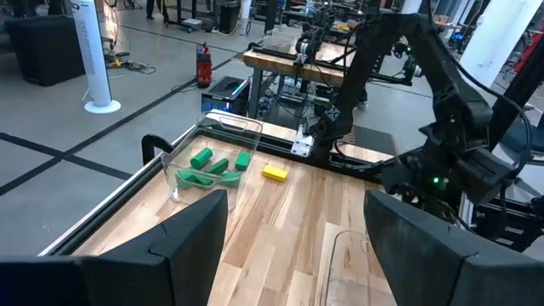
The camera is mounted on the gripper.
Say whether the surface at <201, 144> sits closer to the lens than the surface at <286, 101> does.
=> Yep.
In three-dimensional space, how far apart are the surface at <91, 58> and the surface at <286, 286> in feet?
=> ~8.7 ft.
Which has the larger depth value, the surface at <513, 151> or the surface at <286, 286>?
=> The surface at <513, 151>.
How far would I have to move to get from the surface at <380, 81> to the surface at <513, 151> in a straight line in feet?
=> ~4.5 ft.
